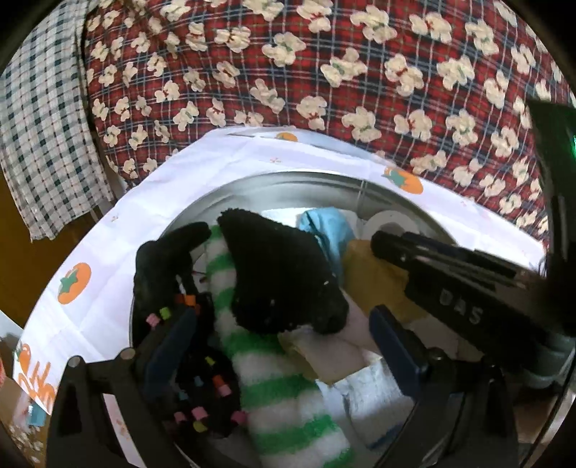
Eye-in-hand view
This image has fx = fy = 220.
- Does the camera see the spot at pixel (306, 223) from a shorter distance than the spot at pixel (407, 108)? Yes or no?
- yes
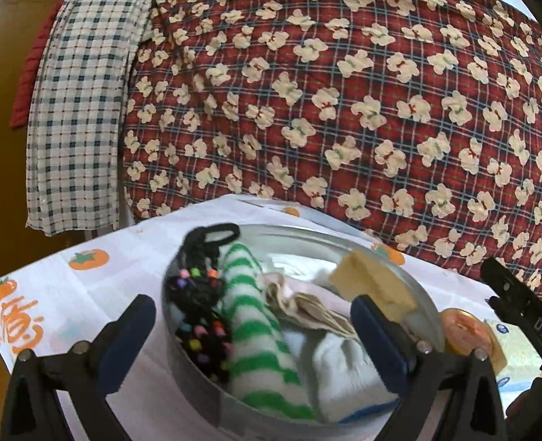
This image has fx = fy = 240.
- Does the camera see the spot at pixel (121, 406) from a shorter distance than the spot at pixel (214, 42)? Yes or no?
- yes
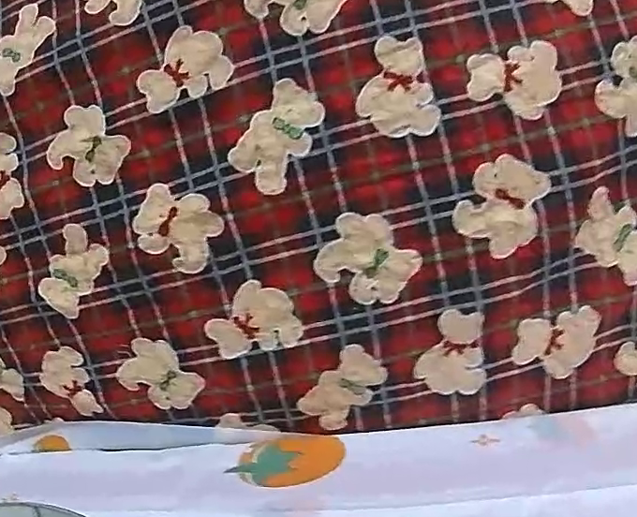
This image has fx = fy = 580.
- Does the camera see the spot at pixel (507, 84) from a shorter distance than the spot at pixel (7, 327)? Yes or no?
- yes
